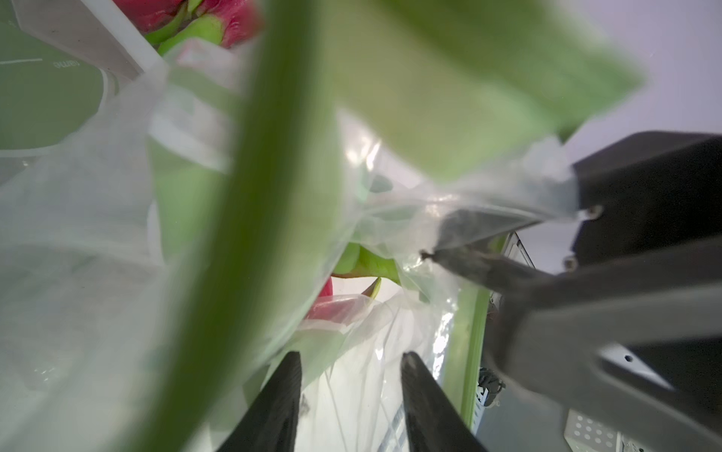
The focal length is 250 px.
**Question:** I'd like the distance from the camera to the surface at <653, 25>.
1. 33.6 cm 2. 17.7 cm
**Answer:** 1.

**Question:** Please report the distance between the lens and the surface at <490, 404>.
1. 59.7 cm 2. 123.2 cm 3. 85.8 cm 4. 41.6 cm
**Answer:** 4.

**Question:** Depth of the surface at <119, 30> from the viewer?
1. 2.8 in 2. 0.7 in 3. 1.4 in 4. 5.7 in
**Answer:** 4.

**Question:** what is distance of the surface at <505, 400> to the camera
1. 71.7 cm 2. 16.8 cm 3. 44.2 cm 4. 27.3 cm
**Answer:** 3.

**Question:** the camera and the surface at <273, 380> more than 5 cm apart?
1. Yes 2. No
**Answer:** 1.

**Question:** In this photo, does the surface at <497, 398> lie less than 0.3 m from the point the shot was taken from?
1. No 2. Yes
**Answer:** 1.

